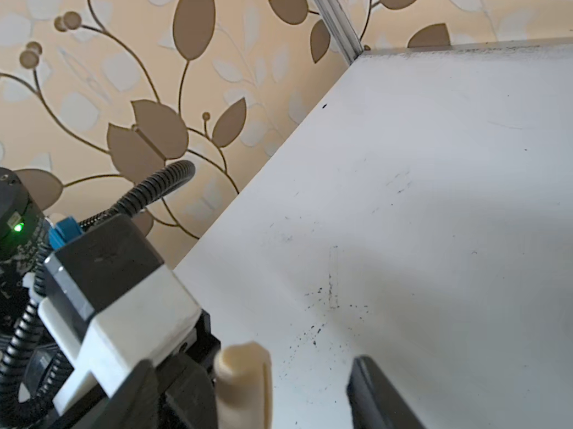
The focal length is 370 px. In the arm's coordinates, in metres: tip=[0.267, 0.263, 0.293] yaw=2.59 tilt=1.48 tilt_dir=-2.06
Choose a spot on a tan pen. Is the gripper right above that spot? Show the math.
Tan pen: at (242, 362)
Spot straight below the gripper: (250, 379)
Error right in the image ≈ 0.002 m
Error up in the image ≈ 0.001 m
Image right, in the arm's axes = (cos(yaw), sin(yaw)) = (cos(2.59), sin(2.59)) = (-0.852, 0.524)
Image up, in the arm's axes = (-sin(yaw), cos(yaw)) = (-0.524, -0.852)
Move = error right · image right + error up · image up = 0.002 · (-0.852, 0.524) + 0.001 · (-0.524, -0.852) = (-0.002, 0.000) m
New position = tip + move = (0.267, 0.263) + (-0.002, 0.000) = (0.265, 0.263) m
Length of the move = √((-0.002)² + 0.000²) = 0.002 m
Lined up (within 0.02 m)? 0.002 < 0.02, so yes
